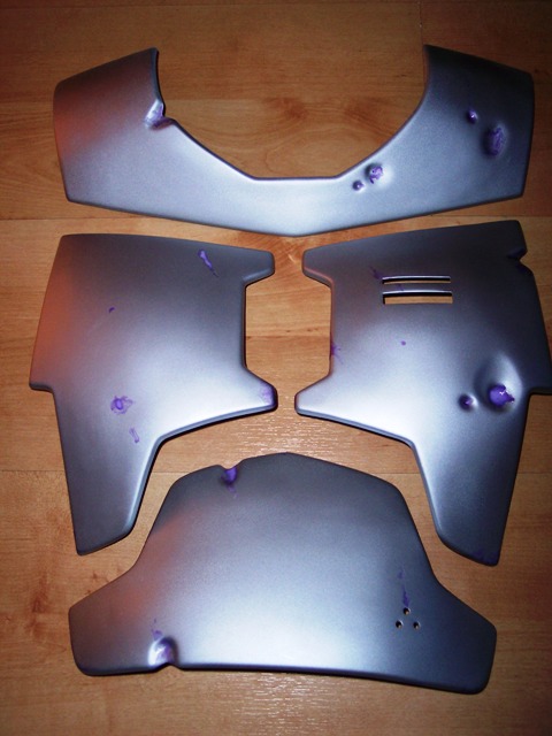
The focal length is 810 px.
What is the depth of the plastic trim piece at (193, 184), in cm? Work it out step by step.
Edges: (56, 145), (530, 139)
Real size ≈ 36.1 cm
Size in the image = √((530 - 56)² + (145 - 139)²) = 474 px
Distance from the camera = focal length · real size / size in the image = 810 · 36.1 / 474 = 61.7 cm
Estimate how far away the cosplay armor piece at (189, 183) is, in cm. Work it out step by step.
Edges: (56, 145), (532, 139)
Real size ≈ 36.2 cm
Size in the image = √((532 - 56)² + (145 - 139)²) = 476 px
Distance from the camera = focal length · real size / size in the image = 810 · 36.2 / 476 = 61.6 cm
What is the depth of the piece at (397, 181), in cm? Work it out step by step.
Edges: (56, 145), (530, 139)
Real size ≈ 36.1 cm
Size in the image = √((530 - 56)² + (145 - 139)²) = 474 px
Distance from the camera = focal length · real size / size in the image = 810 · 36.1 / 474 = 61.7 cm
